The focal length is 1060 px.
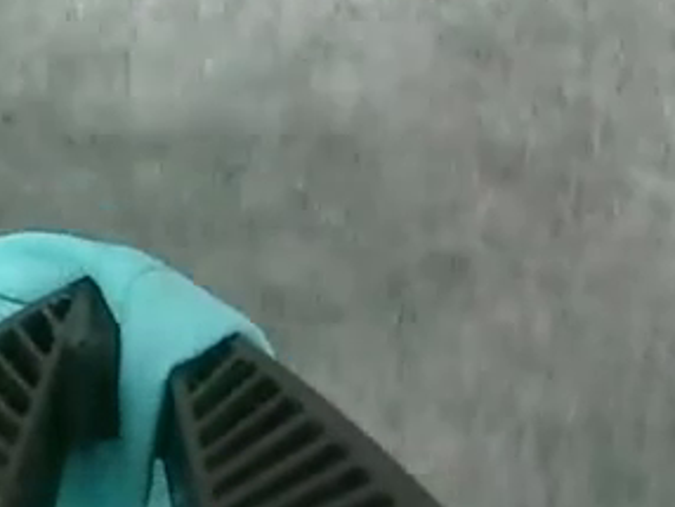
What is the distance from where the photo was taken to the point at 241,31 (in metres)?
0.230

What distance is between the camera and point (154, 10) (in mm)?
228

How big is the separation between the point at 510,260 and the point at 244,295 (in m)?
0.057

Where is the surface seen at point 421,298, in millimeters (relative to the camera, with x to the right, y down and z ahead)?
(17, 9, 228)

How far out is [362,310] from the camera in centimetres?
22.5

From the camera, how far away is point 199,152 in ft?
0.736

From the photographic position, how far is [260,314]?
0.725 ft

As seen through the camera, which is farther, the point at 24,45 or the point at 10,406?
the point at 24,45

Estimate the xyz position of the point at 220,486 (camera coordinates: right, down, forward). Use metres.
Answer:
(-0.011, 0.022, 0.102)

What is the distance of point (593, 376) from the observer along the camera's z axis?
232 millimetres

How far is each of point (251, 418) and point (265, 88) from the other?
0.427 ft

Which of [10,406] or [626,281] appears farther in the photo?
[626,281]

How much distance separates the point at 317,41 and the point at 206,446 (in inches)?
5.58

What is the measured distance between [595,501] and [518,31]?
100mm

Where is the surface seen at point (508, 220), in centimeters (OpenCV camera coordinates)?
(3.6, -0.7, 23.5)

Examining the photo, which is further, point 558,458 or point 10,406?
point 558,458

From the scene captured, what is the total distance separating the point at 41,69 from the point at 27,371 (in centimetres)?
12.0

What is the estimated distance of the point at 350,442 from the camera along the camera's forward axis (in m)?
0.107

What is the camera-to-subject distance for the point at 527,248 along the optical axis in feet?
0.769

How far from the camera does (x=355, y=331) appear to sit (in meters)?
0.224

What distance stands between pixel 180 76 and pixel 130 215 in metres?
0.033
